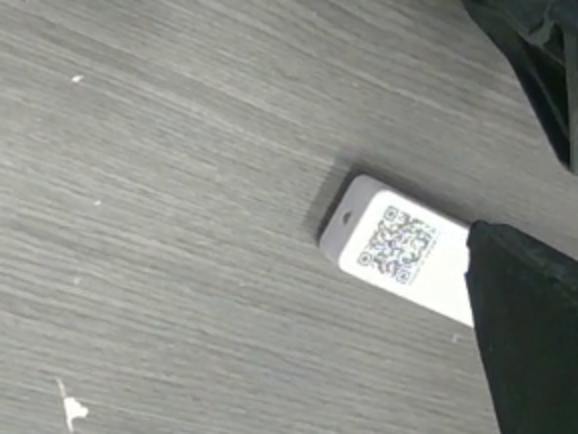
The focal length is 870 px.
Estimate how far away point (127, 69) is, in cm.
29.8
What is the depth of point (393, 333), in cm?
36.7
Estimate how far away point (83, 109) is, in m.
0.296
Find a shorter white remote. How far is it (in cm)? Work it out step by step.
Location: (391, 241)
Edges: (390, 291), (431, 211)
Apparent size = sqrt((431 - 390)**2 + (291 - 211)**2) = 90 px
True size ~ 3.5 cm
Distance = focal length * true size / apparent size = 870 * 3.5 / 90 = 33.8 cm
